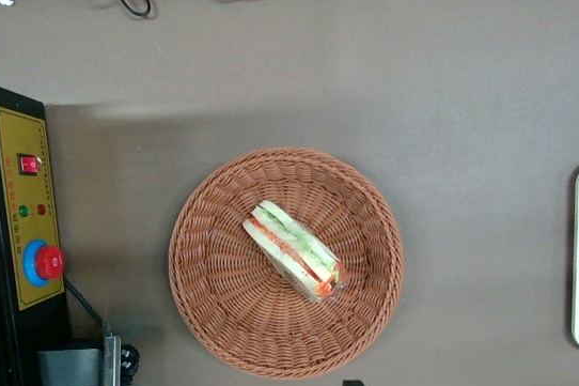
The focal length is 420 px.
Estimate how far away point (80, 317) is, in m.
0.59
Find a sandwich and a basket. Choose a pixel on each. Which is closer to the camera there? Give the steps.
Sandwich: at (296, 249), depth: about 46.8 cm
Basket: at (205, 292), depth: about 55.7 cm
Depths: 46.8 < 55.7
Answer: sandwich
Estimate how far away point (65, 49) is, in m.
0.54
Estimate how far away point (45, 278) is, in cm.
50.3
